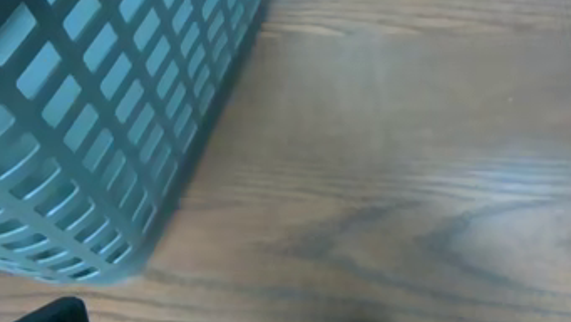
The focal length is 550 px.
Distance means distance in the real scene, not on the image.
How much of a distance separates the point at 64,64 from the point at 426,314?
0.273 meters

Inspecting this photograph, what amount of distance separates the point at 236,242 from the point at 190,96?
0.114 metres

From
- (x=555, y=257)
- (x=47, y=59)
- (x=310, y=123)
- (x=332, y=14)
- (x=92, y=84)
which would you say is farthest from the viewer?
(x=332, y=14)

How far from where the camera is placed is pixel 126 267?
1.309ft

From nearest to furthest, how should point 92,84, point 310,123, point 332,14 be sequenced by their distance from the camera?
1. point 92,84
2. point 310,123
3. point 332,14

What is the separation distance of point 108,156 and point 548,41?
15.35 inches

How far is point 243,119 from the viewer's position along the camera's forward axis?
1.576ft

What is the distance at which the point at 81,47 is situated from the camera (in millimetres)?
274

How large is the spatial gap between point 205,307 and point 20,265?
12.1 cm

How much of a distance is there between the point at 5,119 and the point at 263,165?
0.741ft

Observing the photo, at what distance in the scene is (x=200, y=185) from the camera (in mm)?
452

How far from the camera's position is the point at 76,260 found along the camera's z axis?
1.218 ft

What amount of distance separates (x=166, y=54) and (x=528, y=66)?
1.026 feet

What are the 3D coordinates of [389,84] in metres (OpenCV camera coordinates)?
(0.093, -0.068, 0.477)

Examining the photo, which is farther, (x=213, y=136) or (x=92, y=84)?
(x=213, y=136)

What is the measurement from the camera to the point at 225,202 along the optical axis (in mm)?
441

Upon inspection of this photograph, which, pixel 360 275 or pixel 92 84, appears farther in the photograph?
pixel 360 275

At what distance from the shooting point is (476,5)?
1.679 ft

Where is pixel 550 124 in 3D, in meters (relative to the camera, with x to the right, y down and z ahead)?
(0.220, -0.030, 0.429)

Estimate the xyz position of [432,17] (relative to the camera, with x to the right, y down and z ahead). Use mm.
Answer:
(144, -139, 511)

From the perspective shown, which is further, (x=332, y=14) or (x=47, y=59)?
(x=332, y=14)

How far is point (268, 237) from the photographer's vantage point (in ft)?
1.379

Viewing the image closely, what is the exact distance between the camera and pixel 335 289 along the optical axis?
0.391 meters
